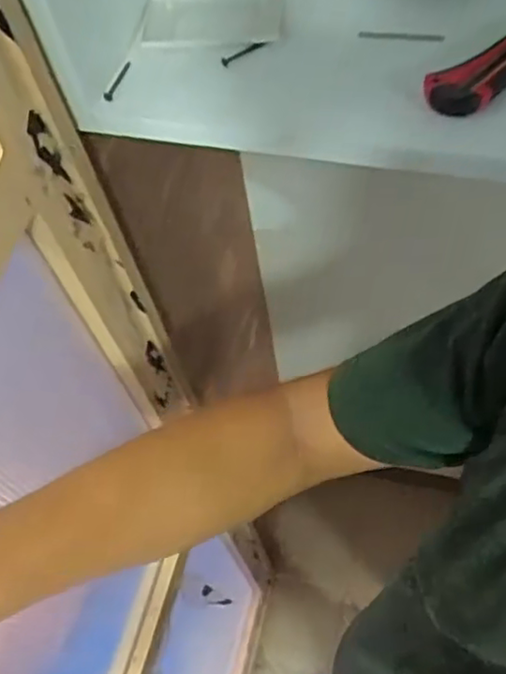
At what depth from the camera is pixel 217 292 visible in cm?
104.5

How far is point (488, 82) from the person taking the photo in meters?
0.465

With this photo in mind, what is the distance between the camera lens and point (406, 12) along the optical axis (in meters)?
0.530

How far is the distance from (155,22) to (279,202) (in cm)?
44.2

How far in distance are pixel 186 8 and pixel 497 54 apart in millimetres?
264

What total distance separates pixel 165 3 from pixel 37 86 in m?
0.160

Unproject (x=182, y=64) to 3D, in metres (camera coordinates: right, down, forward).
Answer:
(-0.055, -0.214, 0.532)

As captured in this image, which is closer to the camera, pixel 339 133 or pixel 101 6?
pixel 339 133

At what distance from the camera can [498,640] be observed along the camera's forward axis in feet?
0.817

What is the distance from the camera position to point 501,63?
18.74 inches

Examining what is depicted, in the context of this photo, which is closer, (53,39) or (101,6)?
(53,39)

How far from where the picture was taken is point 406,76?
498mm

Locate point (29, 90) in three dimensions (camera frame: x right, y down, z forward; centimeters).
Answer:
(-15.5, -17.0, 47.4)

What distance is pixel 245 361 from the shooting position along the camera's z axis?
1211 mm

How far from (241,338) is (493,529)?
0.921 m

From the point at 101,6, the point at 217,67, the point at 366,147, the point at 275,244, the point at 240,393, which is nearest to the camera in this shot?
the point at 366,147

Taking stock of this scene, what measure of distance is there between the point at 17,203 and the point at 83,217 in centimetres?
7.3

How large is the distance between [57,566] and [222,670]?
4.641ft

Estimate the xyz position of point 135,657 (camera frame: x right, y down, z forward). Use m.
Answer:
(-0.165, 0.449, 0.859)

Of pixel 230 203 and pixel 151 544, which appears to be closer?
pixel 151 544

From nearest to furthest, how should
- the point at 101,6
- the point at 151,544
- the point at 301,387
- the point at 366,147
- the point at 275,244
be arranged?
the point at 151,544 → the point at 301,387 → the point at 366,147 → the point at 101,6 → the point at 275,244

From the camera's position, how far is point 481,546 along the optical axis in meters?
0.275

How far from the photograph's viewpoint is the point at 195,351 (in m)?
1.084
